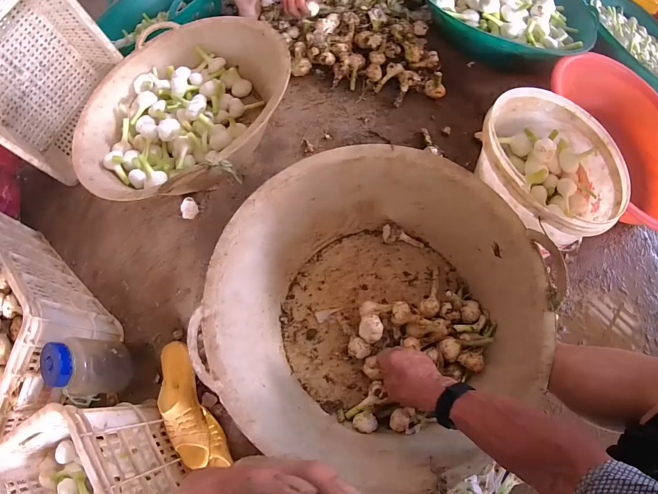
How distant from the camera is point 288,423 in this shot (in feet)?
1.639

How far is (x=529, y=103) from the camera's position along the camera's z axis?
20.90 inches

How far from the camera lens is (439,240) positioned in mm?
659

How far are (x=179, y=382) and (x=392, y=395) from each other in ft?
1.311

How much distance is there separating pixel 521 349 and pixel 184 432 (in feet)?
1.923

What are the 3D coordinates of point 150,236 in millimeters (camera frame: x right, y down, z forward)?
(-401, -33, 740)

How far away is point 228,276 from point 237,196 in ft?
0.894

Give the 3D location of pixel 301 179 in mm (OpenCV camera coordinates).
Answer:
(-44, -111, 581)

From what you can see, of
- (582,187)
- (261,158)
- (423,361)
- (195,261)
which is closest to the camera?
(423,361)

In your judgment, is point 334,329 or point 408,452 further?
point 334,329

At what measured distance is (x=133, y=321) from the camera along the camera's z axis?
0.686 metres

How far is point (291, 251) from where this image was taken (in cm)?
65.3

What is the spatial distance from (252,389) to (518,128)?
26.02 inches

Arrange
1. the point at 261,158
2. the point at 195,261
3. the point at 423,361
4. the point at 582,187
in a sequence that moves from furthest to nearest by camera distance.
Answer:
the point at 261,158 → the point at 195,261 → the point at 582,187 → the point at 423,361

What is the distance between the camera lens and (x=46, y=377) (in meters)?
0.416

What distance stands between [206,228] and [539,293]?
2.125 ft

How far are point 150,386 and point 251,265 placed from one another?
13.64 inches

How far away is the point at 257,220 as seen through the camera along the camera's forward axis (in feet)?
1.887

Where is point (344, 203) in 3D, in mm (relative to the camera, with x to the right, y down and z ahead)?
(29, -79, 645)

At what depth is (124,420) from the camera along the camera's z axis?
1.536 ft

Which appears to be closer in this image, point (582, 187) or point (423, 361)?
point (423, 361)

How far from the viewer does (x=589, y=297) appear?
631mm

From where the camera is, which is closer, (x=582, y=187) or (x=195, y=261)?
(x=582, y=187)
